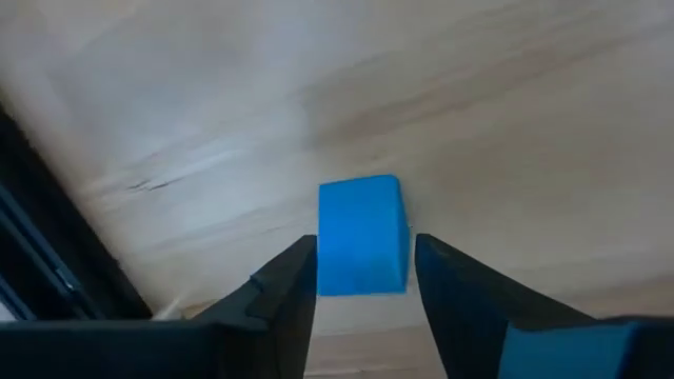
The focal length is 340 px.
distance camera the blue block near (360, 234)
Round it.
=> I'd estimate 0.12 meters.
